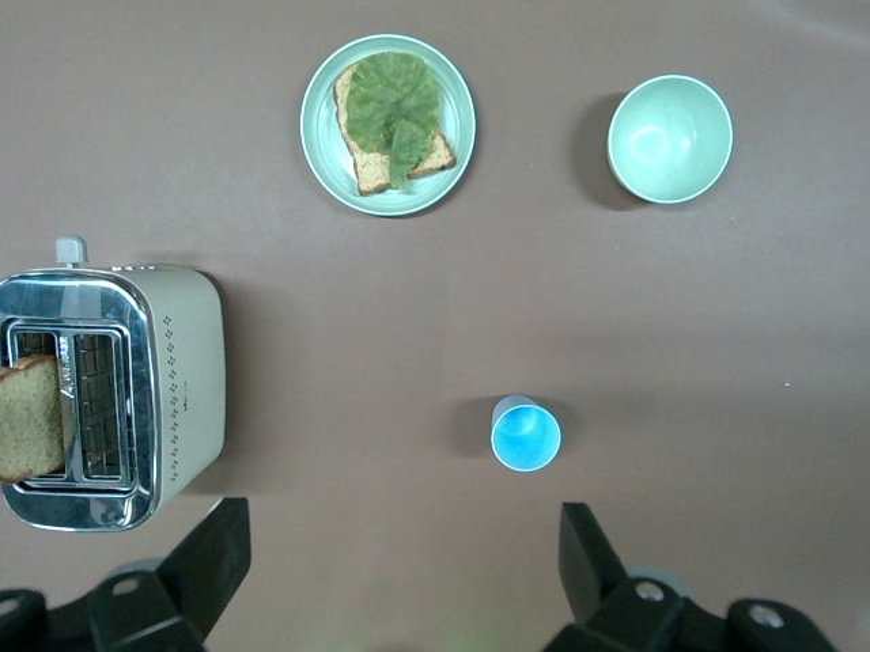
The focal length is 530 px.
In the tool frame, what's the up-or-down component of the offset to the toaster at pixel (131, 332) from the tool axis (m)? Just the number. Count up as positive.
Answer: 0.034
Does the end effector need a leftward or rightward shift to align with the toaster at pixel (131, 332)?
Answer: left
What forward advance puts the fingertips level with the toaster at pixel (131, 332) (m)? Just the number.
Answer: 0.315
